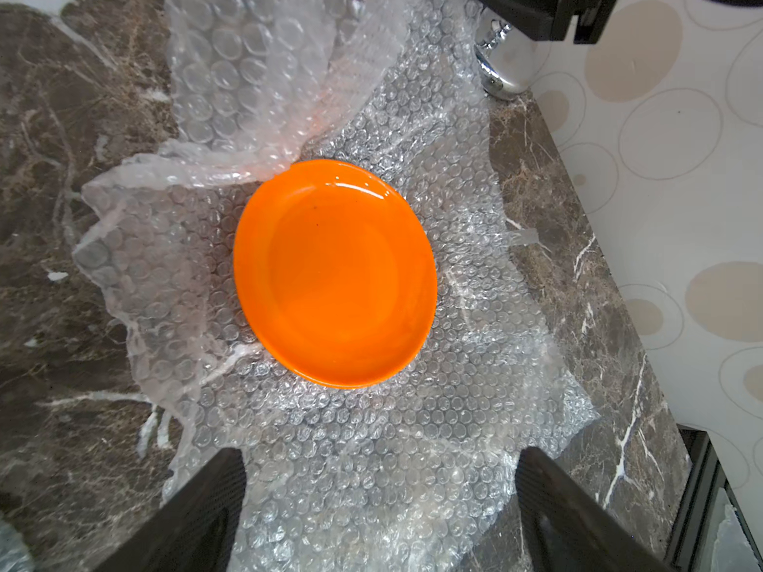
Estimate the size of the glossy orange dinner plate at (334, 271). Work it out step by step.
Actual size ≈ 15.0 cm
Edge pixels: (275, 176), (396, 373)
Apparent size = √((396 − 275)² + (373 − 176)²) = 231 px
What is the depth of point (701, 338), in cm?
46.9
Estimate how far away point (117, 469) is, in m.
0.158
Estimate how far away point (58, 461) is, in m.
0.148
